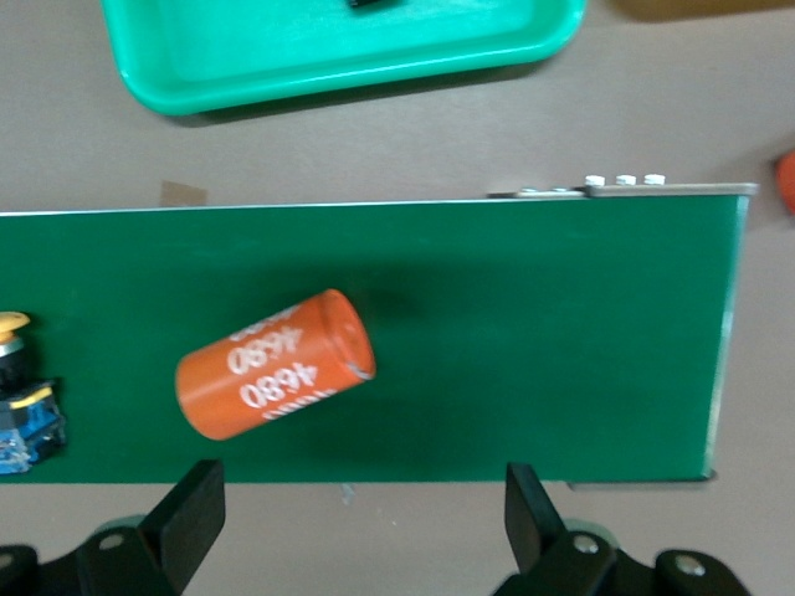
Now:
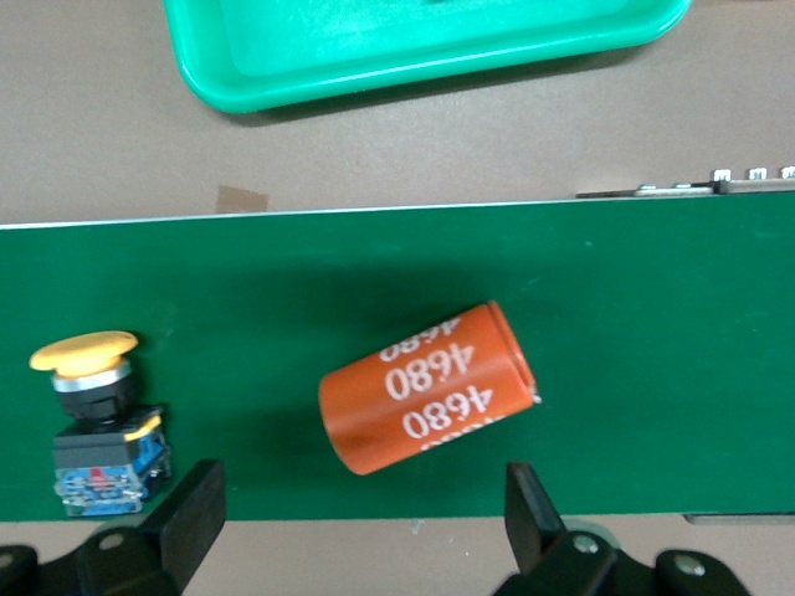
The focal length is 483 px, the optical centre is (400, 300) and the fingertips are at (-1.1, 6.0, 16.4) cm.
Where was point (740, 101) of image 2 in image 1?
[633, 112]
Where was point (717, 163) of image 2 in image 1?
[611, 167]
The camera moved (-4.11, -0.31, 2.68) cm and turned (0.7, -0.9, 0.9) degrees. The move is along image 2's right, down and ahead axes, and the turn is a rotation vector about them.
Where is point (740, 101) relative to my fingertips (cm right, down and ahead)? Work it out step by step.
Match in image 1: (633, 112)
Lens distortion: small
With the camera's turn undone = (633, 112) rotated by (-0.7, 0.9, -0.9) degrees = (638, 114)
Parallax in x = 638 - 740 = -102 px
Pixels from centre = 638 - 400 = 238 px
Depth = (focal length · move right - pixels from centre · move ahead) / parallax = (483 · (-4.11) - 238 · 2.68) / (-102) = (-1985.13 - 637.84) / (-102) = -2622.97 / (-102) = 25.7 cm
Right of the camera ≈ 18.3 cm
Down from the camera ≈ -10.8 cm
From the fingertips = (right, down, depth) - fingertips = (18.3, -10.8, 25.7) - (-1.1, 6.0, 16.4) = (19.4, -16.8, 9.3) cm
Would the fingertips close on that exact spot? no
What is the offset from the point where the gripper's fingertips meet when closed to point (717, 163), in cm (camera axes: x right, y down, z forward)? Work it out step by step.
Match in image 1: (611, 167)
Lens distortion: small
With the camera's turn undone = (611, 167) rotated by (-0.7, 0.9, -0.9) degrees = (617, 169)
Parallax in x = 617 - 717 = -100 px
Pixels from centre = 617 - 400 = 217 px
Depth = (focal length · move right - pixels from centre · move ahead) / parallax = (483 · (-4.11) - 217 · 2.68) / (-100) = (-1985.13 - 581.56) / (-100) = -2566.69 / (-100) = 25.7 cm
Right of the camera ≈ 17.1 cm
Down from the camera ≈ -7.4 cm
From the fingertips = (right, down, depth) - fingertips = (17.1, -7.4, 25.7) - (-1.1, 6.0, 16.4) = (18.2, -13.4, 9.3) cm
Would the fingertips close on that exact spot? no
